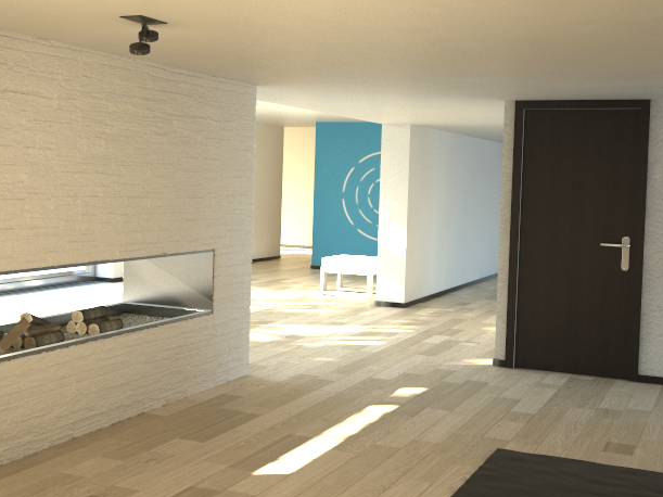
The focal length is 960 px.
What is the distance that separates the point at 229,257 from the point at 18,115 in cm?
216

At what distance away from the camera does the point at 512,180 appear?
7046mm

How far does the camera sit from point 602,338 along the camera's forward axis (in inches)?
272

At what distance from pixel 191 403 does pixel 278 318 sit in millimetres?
3580

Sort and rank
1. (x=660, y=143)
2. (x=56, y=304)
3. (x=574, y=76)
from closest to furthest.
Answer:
1. (x=574, y=76)
2. (x=660, y=143)
3. (x=56, y=304)

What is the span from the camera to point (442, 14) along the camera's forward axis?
11.6 feet

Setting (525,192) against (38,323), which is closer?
(38,323)

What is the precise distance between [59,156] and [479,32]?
6.77ft

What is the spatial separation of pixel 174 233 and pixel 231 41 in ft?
5.09

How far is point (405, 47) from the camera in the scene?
4.40 meters

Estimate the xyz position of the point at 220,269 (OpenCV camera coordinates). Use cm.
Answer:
(-71, 13, 610)

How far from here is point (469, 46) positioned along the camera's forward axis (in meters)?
4.32

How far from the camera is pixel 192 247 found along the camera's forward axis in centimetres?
576

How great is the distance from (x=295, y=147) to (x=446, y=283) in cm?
759

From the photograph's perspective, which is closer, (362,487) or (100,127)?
(362,487)

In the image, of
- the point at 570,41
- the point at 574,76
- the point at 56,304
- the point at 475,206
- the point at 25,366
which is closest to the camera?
the point at 570,41

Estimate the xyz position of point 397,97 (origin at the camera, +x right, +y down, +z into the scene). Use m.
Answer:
(0.48, -1.10, 6.99)

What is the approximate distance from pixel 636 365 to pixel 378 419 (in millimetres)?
2277

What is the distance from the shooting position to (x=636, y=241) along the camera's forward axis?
6.74m

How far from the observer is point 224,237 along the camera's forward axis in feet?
20.1

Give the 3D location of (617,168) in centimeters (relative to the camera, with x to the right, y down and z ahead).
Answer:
(200, -56, 681)

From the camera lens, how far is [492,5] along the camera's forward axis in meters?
3.33

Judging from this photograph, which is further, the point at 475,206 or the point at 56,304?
the point at 475,206
